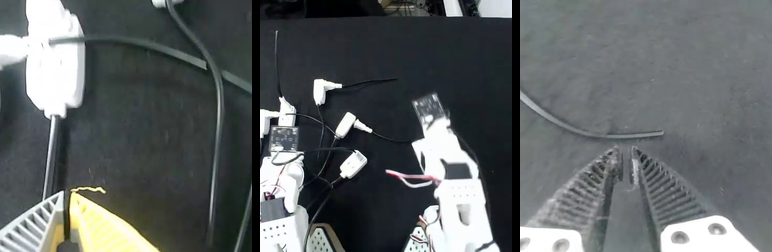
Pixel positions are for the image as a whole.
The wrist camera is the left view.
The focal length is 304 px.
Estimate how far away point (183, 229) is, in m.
0.149
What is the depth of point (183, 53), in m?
0.174
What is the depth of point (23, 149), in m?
0.180
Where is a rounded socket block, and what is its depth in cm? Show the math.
Position in the image: (55, 61)
Edge pixels: (28, 55), (85, 55)
Size in pixels = 85 − 28 = 57 px
Real size ≈ 3.2 cm
Distance from the camera = focal length × real size / size in pixels = 304 × 3.2 / 57 = 17.1 cm
